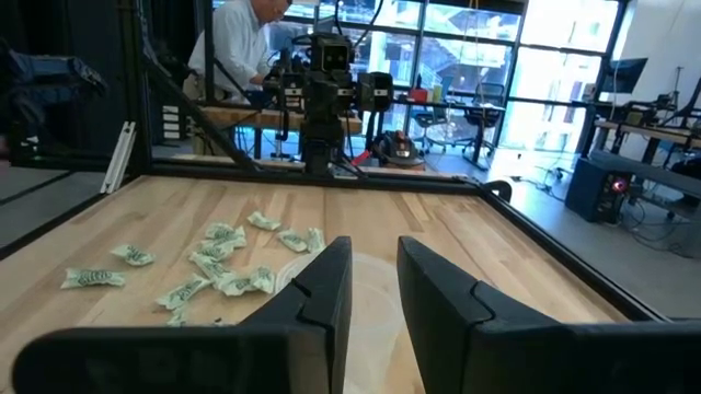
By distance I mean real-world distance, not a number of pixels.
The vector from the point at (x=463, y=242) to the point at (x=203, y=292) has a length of 386 millimetres.
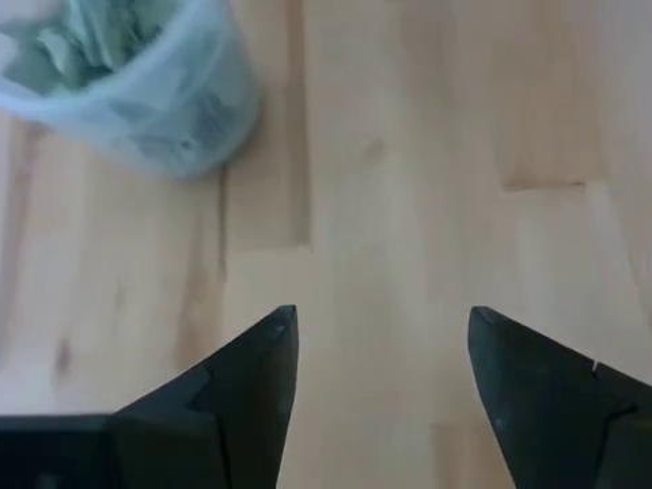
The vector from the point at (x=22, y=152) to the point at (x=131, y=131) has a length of 148 millimetres.
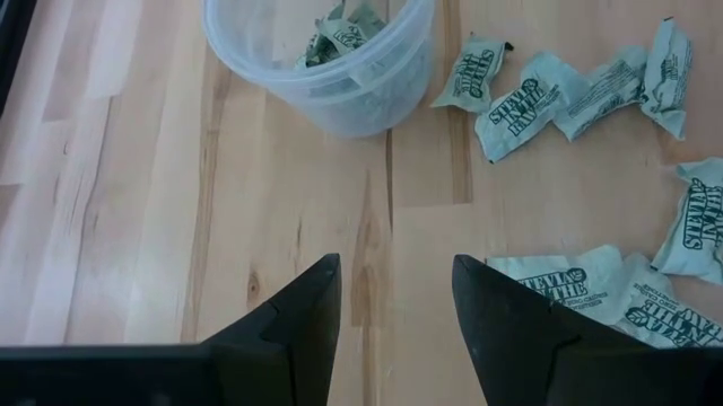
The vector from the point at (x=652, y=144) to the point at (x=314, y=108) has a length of 163 millimetres.
